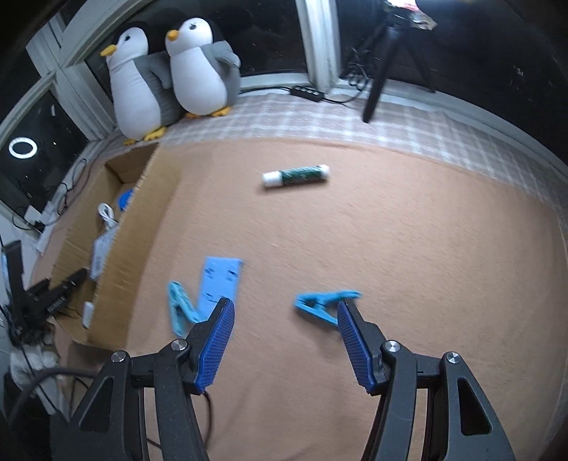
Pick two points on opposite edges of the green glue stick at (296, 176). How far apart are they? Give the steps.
True size: about 7.3 cm
Edges: (262, 181), (329, 172)
Apparent size = sqrt((329 - 262)^2 + (181 - 172)^2) = 68 px
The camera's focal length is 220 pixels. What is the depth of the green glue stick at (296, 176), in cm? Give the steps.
Depth = focal length * true size / apparent size = 220 * 7.3 / 68 = 23.6 cm
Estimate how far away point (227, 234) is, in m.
0.225
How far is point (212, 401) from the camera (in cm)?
15.6
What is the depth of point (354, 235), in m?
0.201
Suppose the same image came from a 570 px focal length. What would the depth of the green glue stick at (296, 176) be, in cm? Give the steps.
Depth = focal length * true size / apparent size = 570 * 7.3 / 68 = 61.2 cm
